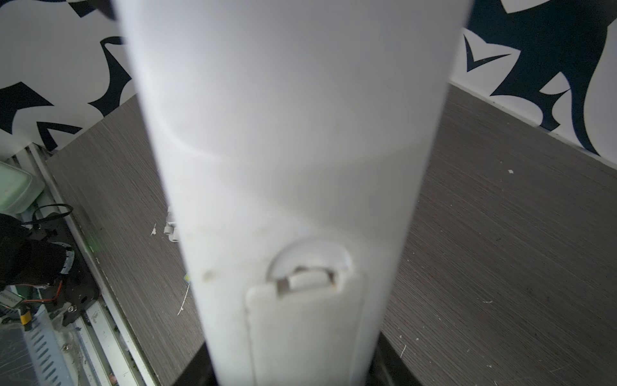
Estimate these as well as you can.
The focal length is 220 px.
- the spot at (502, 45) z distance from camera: 383 millimetres.
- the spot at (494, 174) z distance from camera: 367 millimetres.
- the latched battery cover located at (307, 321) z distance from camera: 53 millimetres.
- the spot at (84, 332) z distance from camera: 337 millimetres.
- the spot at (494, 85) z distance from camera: 426 millimetres.
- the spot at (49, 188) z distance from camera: 451 millimetres.
